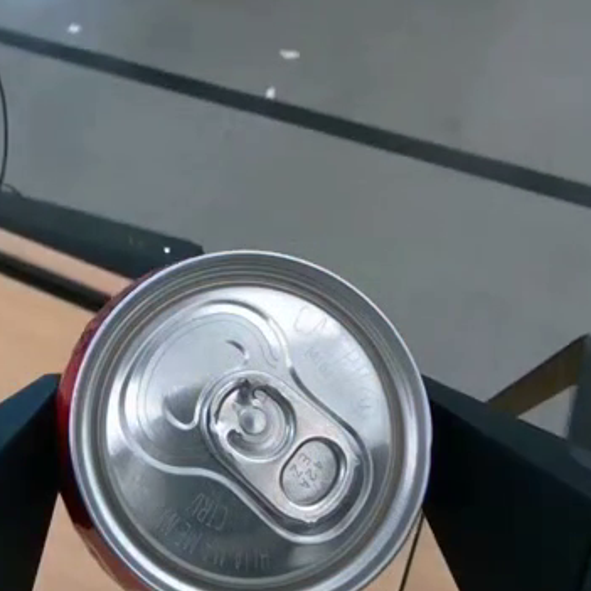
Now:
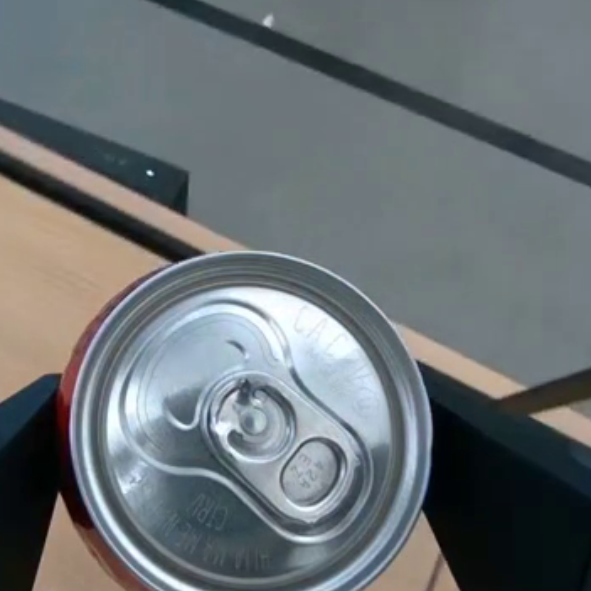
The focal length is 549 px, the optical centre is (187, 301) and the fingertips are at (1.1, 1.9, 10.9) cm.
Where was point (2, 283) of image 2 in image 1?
[29, 372]
